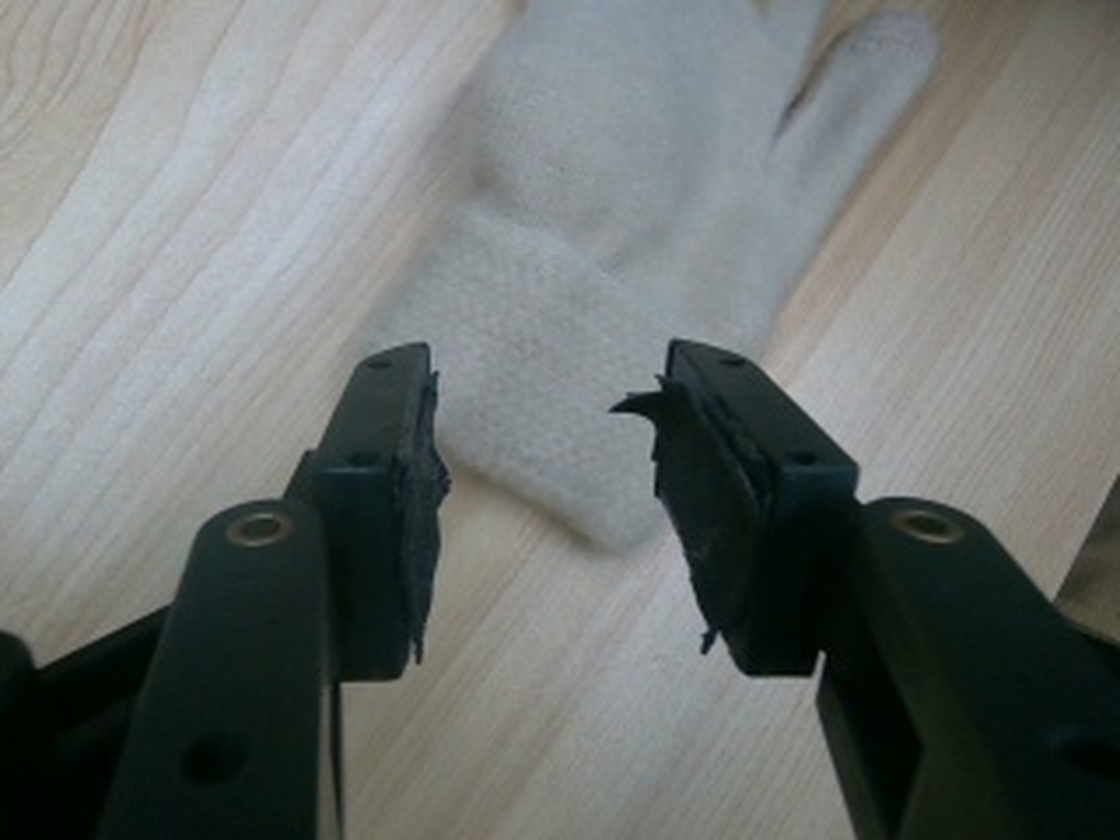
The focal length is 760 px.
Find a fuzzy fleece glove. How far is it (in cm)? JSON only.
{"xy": [663, 166], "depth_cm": 16.4}
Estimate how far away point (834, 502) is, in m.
0.08
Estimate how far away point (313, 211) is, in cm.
17.8
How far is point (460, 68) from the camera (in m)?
0.19
